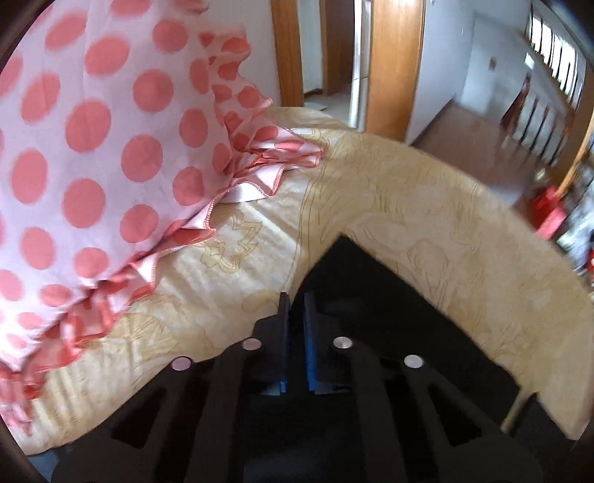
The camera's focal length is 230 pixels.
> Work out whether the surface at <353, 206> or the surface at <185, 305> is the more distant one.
The surface at <353, 206>
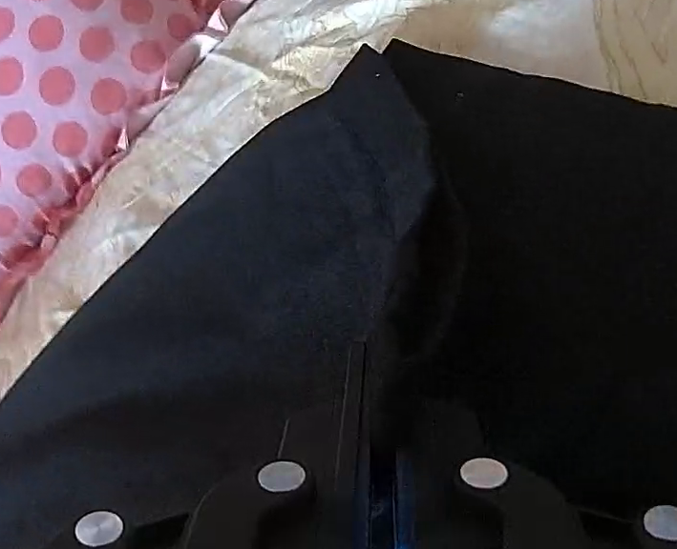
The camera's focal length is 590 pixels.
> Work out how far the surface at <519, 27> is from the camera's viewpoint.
About 17.0 centimetres
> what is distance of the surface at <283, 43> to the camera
About 30.5 centimetres
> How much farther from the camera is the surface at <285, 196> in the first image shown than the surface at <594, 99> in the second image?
5.1 centimetres
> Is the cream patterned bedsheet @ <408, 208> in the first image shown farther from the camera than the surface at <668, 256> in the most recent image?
Yes
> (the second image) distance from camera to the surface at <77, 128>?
About 40.2 centimetres
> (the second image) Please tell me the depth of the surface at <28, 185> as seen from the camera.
About 40.4 centimetres
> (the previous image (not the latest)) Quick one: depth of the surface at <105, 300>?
About 12.7 centimetres
